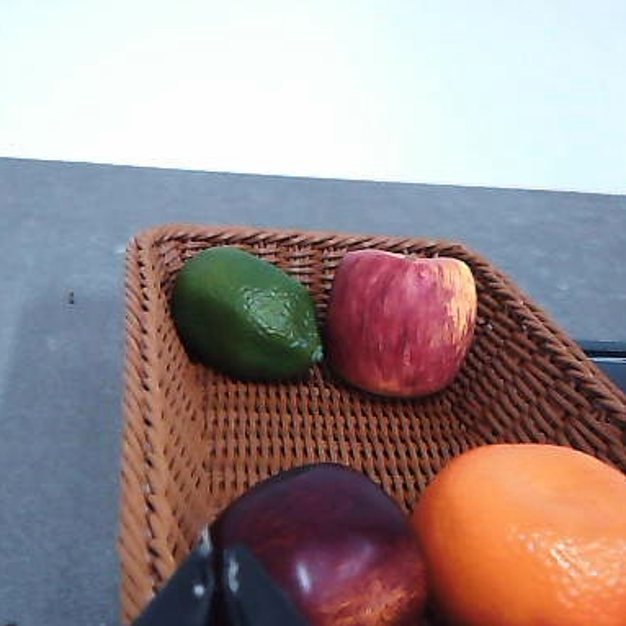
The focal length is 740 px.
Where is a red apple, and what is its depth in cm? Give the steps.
Pixel: (402, 311)
Edges: (327, 317), (473, 332)
Size in pixels = √((473 − 327)² + (332 − 317)²) = 147 px
True size ≈ 6.8 cm
Depth = focal length × true size ÷ size in pixels = 740 × 6.8 ÷ 147 = 34.2 cm
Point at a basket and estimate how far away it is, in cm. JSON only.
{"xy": [206, 433], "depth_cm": 33.6}
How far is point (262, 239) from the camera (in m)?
0.407
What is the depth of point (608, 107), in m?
0.717
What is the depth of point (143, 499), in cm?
21.7
